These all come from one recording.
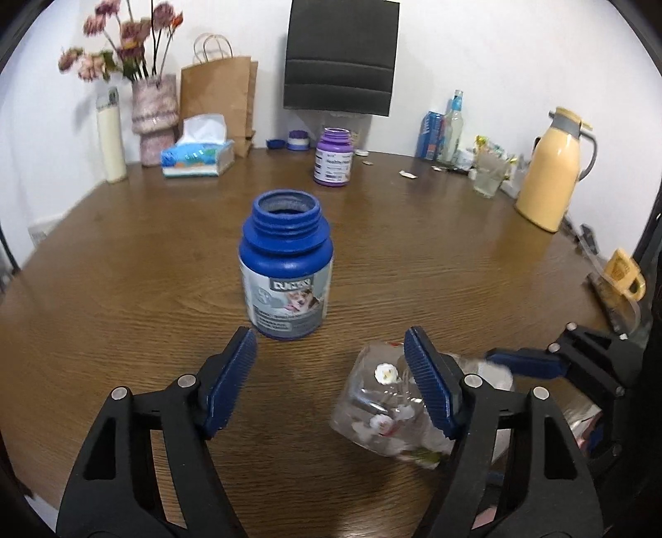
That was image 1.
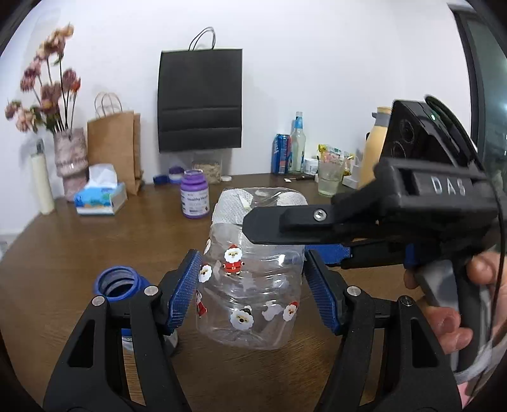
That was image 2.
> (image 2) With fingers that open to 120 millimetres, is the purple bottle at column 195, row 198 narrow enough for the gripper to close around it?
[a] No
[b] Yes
[b]
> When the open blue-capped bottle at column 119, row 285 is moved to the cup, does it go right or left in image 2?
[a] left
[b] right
[b]
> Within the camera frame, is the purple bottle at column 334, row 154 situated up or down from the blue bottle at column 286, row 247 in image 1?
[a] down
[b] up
[b]
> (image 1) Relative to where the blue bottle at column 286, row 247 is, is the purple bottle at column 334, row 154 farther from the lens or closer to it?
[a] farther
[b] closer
[a]
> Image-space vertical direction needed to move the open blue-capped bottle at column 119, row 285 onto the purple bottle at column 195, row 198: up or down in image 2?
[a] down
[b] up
[b]
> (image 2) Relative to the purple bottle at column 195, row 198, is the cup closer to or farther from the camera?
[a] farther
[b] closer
[b]
